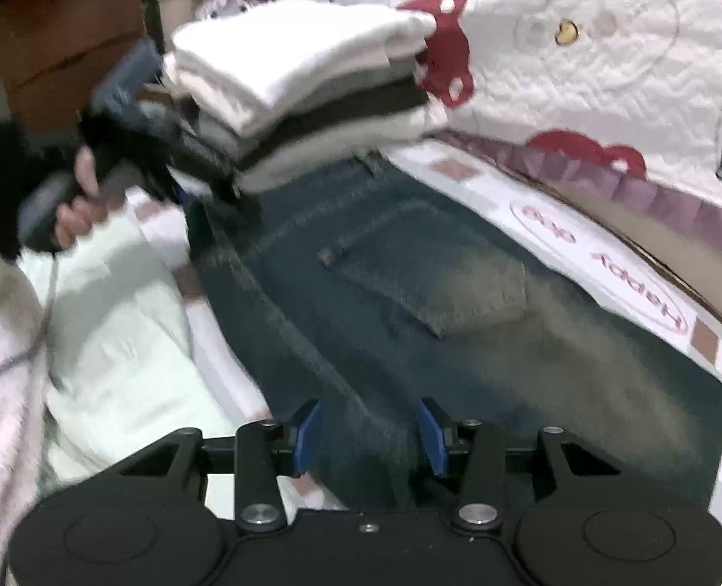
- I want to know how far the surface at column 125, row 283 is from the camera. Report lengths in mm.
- around 327 millimetres
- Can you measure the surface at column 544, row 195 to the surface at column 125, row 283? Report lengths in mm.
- around 534 millimetres
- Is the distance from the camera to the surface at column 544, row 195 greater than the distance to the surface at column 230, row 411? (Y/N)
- Y
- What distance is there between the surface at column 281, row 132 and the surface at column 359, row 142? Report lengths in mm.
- around 148 millimetres
